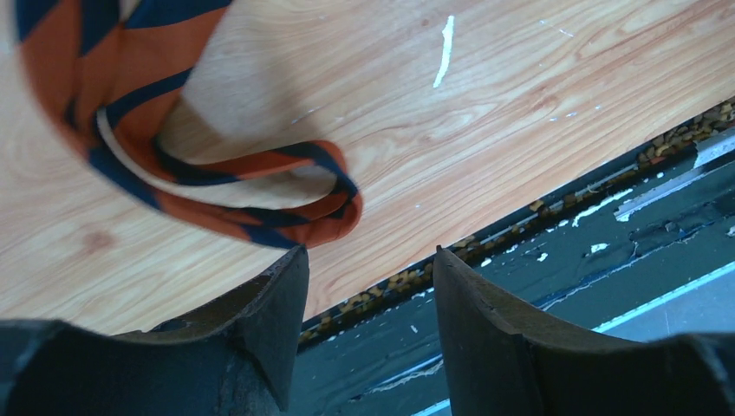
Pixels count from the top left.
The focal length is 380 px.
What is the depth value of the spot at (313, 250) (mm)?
Approximately 228 millimetres.
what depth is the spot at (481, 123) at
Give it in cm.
Approximately 20.8 centimetres.
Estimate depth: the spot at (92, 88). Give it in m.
Approximately 0.164 metres.
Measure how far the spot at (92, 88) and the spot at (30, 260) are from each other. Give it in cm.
Approximately 10.7 centimetres.
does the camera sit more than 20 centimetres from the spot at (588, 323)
Yes.
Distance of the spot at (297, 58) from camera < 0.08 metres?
No.
